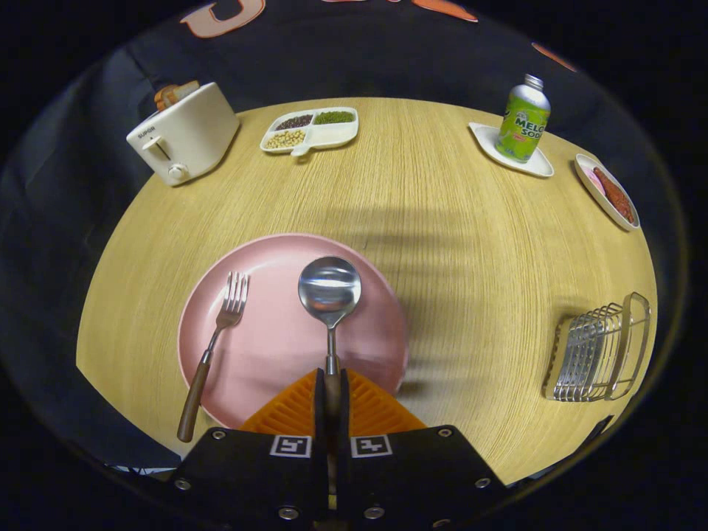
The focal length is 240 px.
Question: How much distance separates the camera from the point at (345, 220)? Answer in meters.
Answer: 0.261 m

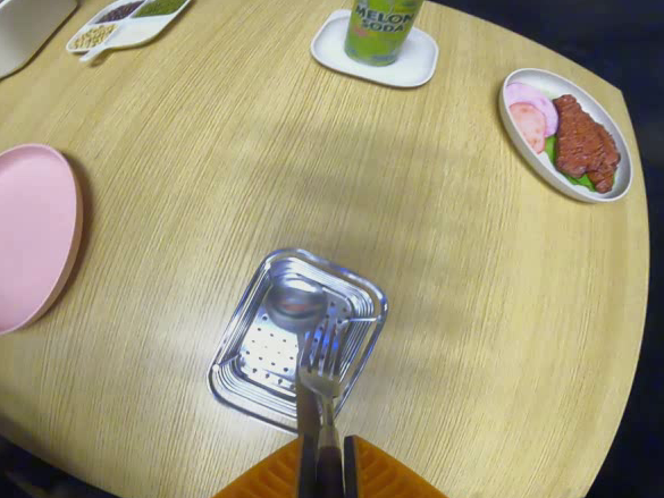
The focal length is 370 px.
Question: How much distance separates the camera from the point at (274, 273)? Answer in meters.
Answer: 0.275 m

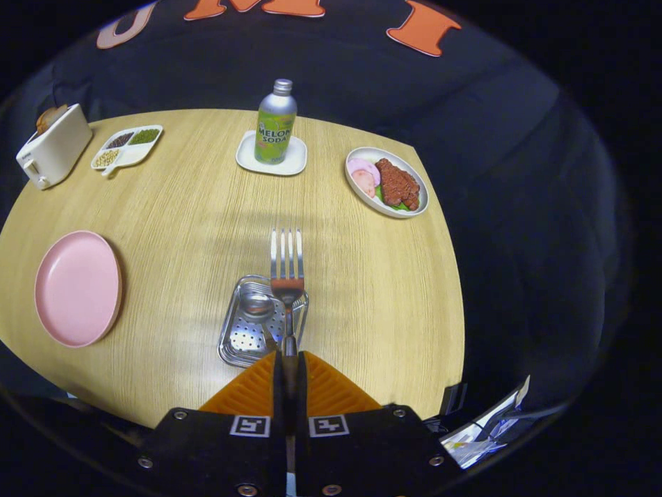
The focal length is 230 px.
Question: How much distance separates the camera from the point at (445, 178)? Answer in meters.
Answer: 0.697 m

